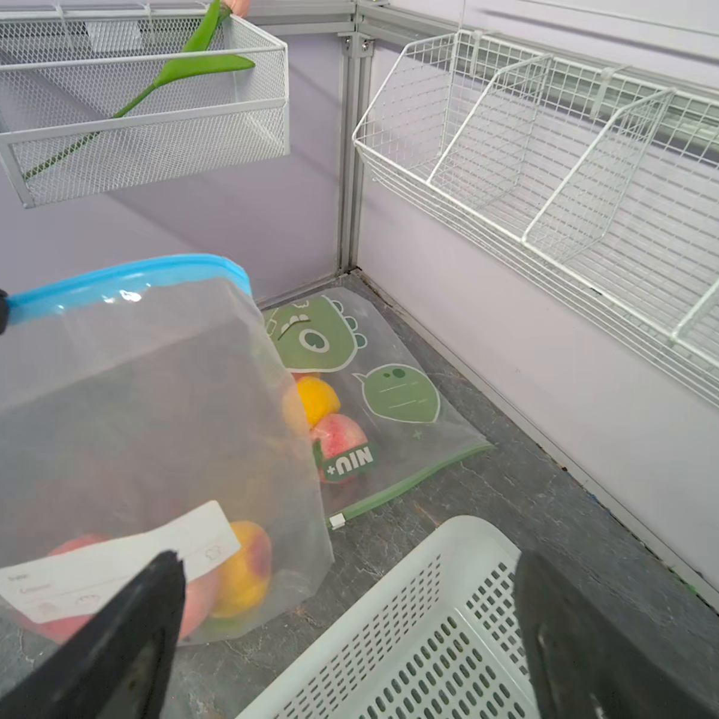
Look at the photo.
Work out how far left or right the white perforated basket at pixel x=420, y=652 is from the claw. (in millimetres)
right by 69
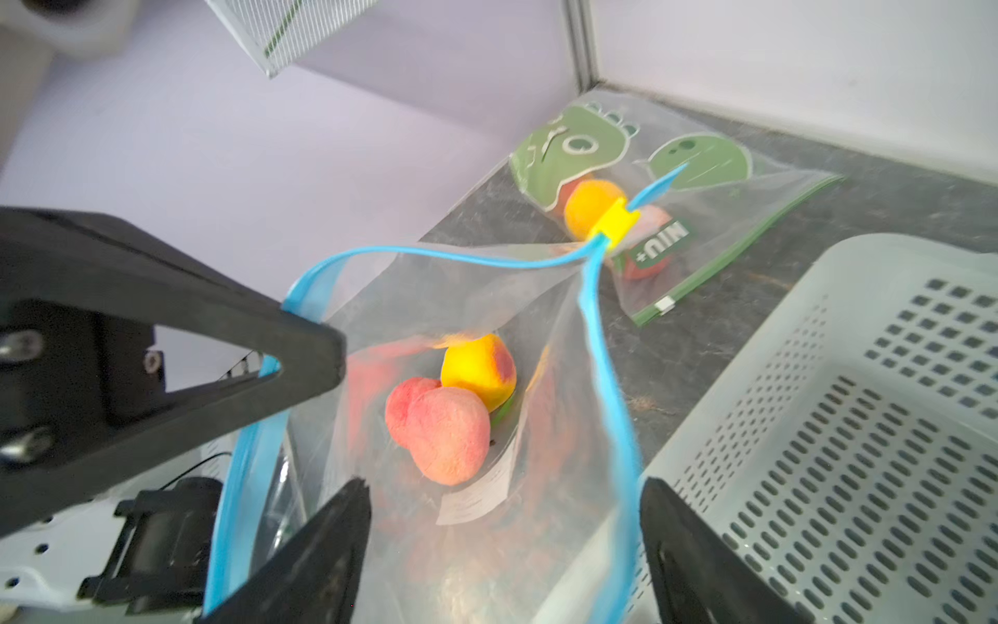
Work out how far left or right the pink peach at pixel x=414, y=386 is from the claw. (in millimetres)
left by 86
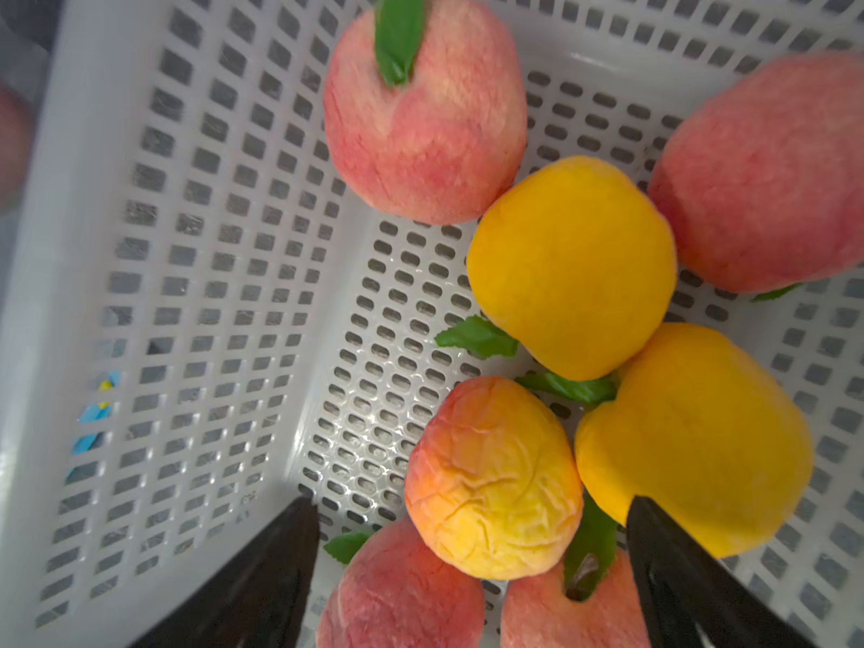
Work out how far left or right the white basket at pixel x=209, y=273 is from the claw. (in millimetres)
left by 96
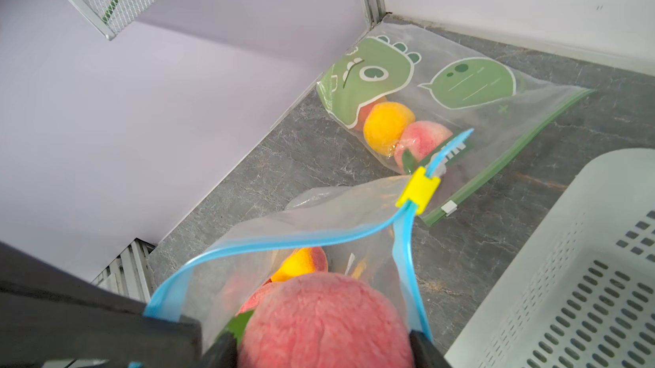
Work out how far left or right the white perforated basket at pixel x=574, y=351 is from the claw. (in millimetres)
right by 230
